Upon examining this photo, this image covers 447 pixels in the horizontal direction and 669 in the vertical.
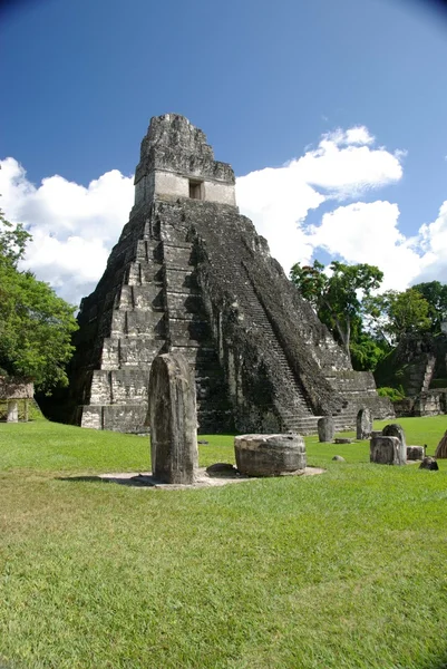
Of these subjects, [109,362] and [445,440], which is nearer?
[445,440]

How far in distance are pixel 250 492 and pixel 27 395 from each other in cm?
1428

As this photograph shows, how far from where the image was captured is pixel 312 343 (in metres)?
22.6

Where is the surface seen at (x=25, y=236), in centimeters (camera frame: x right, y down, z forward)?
(-743, -365, 2003)

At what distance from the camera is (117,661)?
2.63 metres

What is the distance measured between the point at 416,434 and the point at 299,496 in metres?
10.3

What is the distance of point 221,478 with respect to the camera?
7645 millimetres

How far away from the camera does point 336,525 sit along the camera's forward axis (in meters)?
4.68

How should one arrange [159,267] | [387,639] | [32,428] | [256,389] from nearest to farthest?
[387,639], [32,428], [256,389], [159,267]

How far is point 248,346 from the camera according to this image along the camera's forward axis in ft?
60.4

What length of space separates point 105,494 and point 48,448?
200 inches

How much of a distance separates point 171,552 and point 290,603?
117cm

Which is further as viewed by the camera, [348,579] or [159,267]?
[159,267]

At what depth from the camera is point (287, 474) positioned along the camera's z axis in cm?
776

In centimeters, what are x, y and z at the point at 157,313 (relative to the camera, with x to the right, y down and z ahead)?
(-245, -77, 1995)

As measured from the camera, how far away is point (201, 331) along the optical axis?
66.0 ft

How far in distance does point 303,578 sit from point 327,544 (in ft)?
2.25

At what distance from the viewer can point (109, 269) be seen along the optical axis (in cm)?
2473

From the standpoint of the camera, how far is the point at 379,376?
3478 centimetres

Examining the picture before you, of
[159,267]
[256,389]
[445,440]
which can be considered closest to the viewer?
[445,440]

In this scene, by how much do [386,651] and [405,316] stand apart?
42199mm

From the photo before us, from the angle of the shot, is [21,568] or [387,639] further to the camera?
[21,568]

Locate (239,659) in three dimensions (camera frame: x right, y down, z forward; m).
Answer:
(0.08, 1.60, 2.63)
